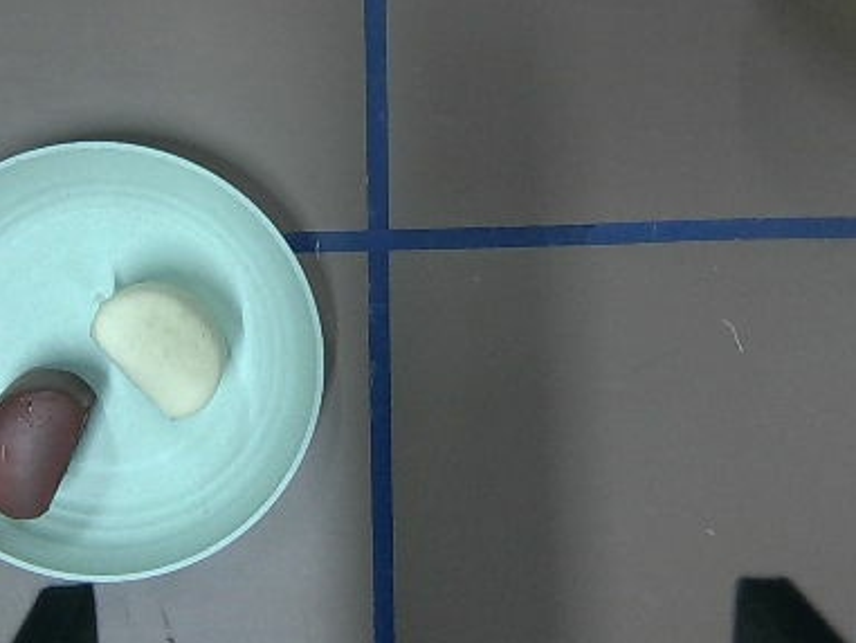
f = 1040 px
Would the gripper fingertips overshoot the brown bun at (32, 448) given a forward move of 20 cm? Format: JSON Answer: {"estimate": false}
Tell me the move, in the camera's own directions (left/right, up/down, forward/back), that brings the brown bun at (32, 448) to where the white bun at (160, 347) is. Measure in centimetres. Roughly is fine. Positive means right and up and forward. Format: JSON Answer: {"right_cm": 6, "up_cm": 4, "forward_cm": 0}
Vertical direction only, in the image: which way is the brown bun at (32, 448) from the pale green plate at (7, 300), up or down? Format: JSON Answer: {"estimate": "down"}
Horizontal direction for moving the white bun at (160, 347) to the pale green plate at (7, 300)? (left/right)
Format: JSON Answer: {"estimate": "left"}
